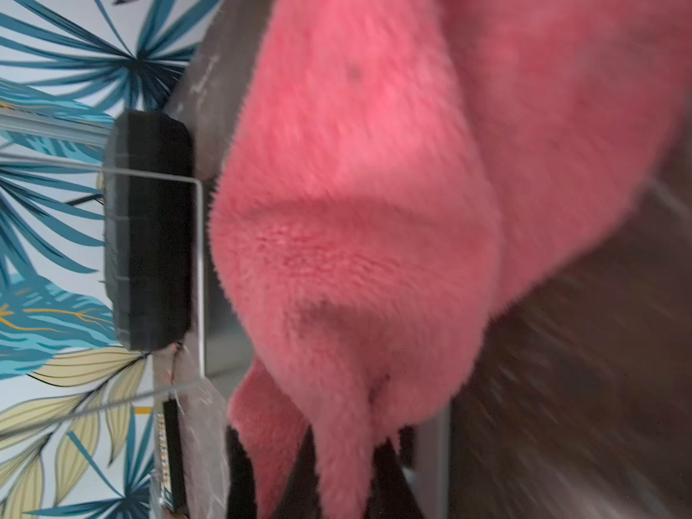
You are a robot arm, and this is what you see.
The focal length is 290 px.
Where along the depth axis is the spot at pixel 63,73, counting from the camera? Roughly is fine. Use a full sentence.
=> The camera is separated from the spot at pixel 63,73 by 44 cm.
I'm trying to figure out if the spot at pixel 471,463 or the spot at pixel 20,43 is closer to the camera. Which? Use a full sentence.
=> Depth-wise, of the spot at pixel 471,463 and the spot at pixel 20,43, the nearer is the spot at pixel 471,463.
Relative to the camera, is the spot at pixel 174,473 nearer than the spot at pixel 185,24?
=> Nope.
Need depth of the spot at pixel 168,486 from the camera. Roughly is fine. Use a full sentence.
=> The camera is separated from the spot at pixel 168,486 by 44 cm.
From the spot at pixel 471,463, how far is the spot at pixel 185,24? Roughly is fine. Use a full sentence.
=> distance from the spot at pixel 471,463 to the spot at pixel 185,24 is roughly 48 cm
